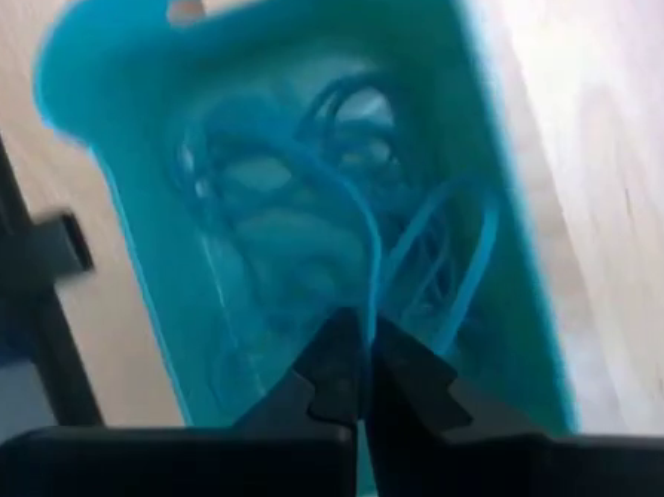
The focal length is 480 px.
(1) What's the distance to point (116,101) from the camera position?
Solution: 13.6 cm
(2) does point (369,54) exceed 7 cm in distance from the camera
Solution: yes
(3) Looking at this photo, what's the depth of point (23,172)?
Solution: 17.8 cm
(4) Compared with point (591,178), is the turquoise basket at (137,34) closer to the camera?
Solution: yes
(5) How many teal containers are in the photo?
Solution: One
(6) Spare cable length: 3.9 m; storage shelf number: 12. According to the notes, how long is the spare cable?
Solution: The spare cable is 3.9 m long.
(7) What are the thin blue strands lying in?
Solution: The blue strands are in the teal container.
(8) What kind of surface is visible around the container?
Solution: A light wood-like surface
